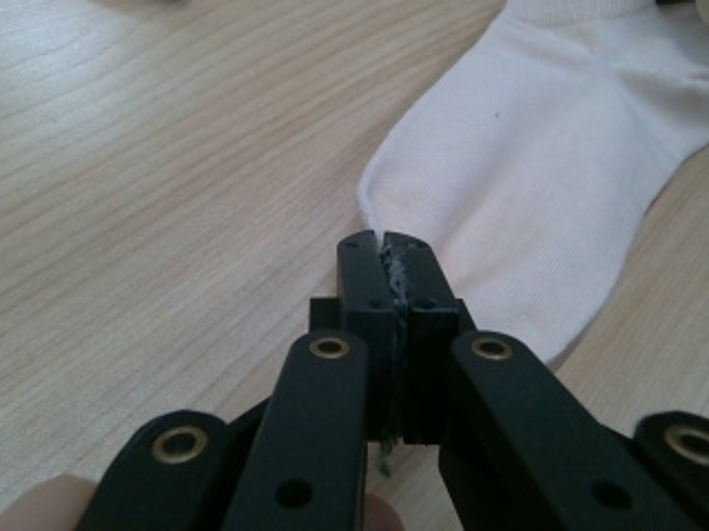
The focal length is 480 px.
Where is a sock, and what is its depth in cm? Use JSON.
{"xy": [526, 160], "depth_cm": 14.9}
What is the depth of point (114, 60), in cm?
15.3
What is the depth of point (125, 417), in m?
0.10
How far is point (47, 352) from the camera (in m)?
0.11
